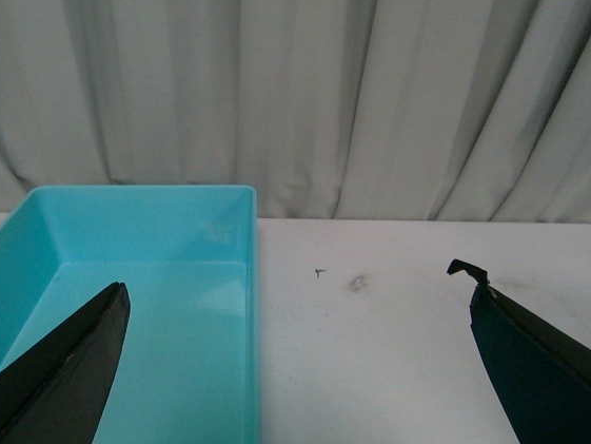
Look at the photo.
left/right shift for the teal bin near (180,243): Left by 9.2 centimeters.
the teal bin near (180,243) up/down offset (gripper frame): Down by 22.0 centimeters.
